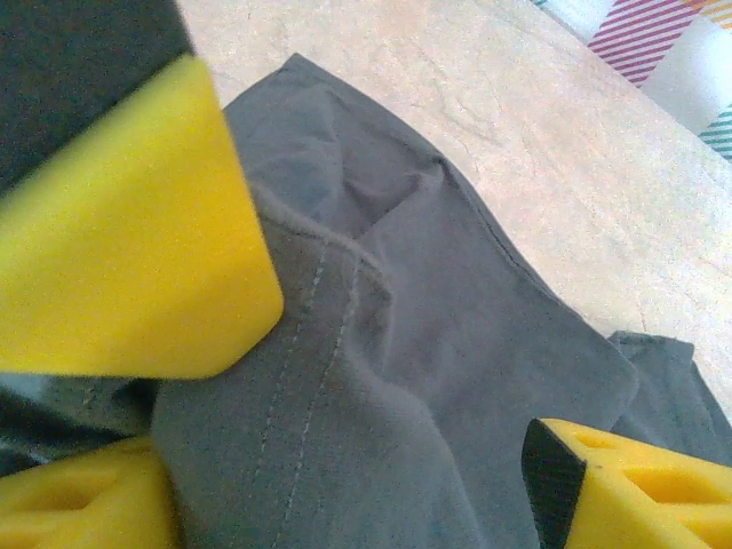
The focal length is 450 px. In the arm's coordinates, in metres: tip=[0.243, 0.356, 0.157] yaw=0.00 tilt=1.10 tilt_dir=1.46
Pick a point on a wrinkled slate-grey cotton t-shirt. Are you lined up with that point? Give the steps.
Wrinkled slate-grey cotton t-shirt: pixel (423, 297)
Spot straight below the gripper: (367, 445)
Gap right in the image ≈ 0.063 m
Gap up in the image ≈ 0.123 m
Image right, in the arm's axes = (cos(yaw), sin(yaw)) = (cos(0.00), sin(0.00)) = (1.000, 0.000)
Image up, in the arm's axes = (-sin(yaw), cos(yaw)) = (0.000, 1.000)
Move = gap right × image right + gap up × image up = 0.063 × (1.000, 0.000) + 0.123 × (0.000, 1.000) = (0.063, 0.123) m
New position = tip + move = (0.243, 0.356) + (0.063, 0.123) = (0.306, 0.479) m
Distance to move = √(0.063² + 0.123²) = 0.138 m
Lined up (within 0.02 m)? 0.138 ≥ 0.02, so no
